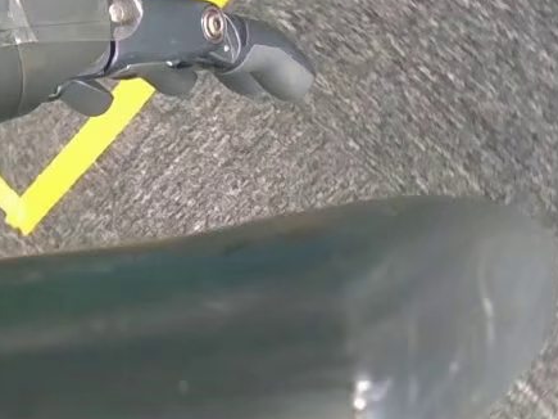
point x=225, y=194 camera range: 20.0 inches.
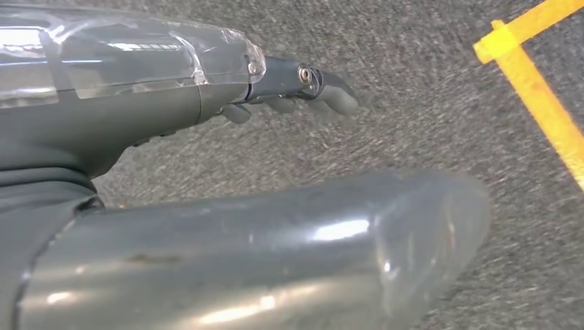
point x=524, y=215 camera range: 16.2 inches.
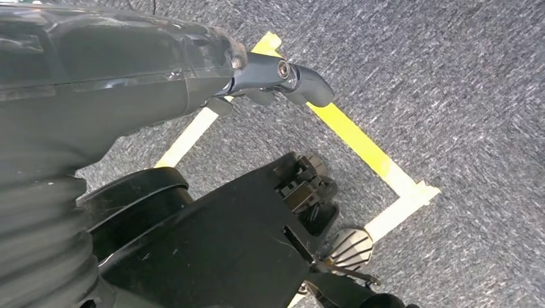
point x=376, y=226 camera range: 18.9 inches.
